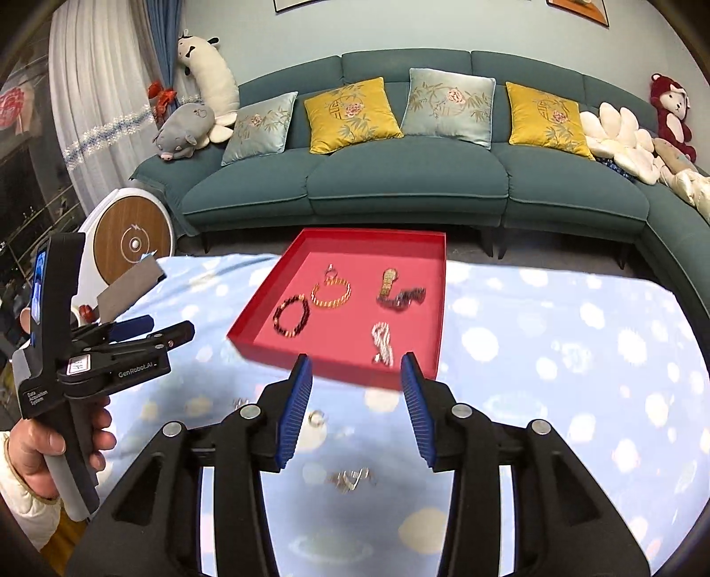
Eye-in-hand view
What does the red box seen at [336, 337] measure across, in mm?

253 millimeters

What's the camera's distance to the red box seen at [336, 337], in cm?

33.4 centimeters

